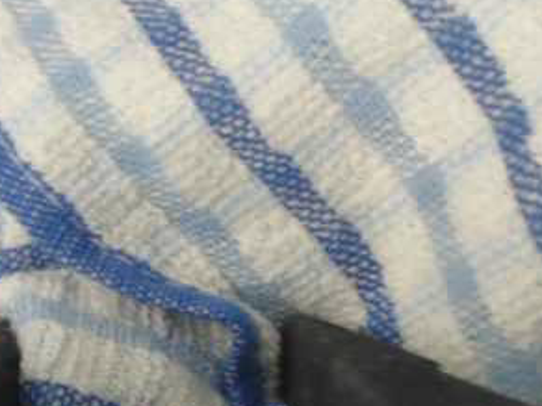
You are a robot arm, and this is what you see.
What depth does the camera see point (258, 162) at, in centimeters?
roughly 15.9 centimeters
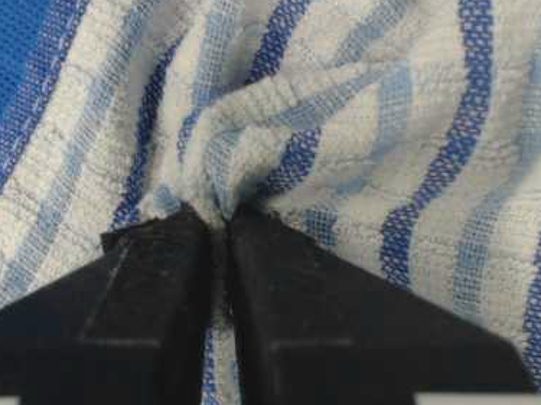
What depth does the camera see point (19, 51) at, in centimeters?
roughly 17.3 centimeters
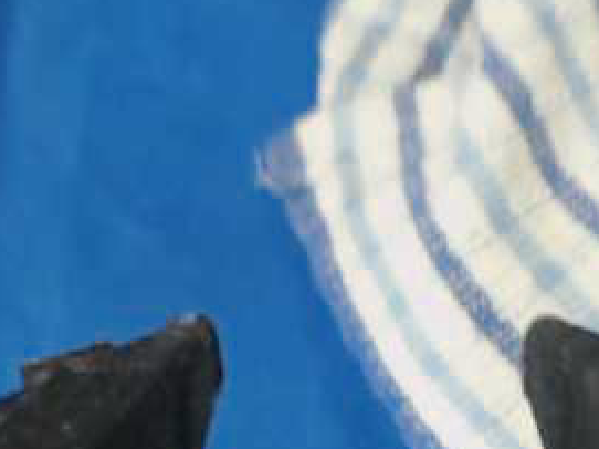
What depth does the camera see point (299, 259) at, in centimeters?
roughly 29.2 centimeters
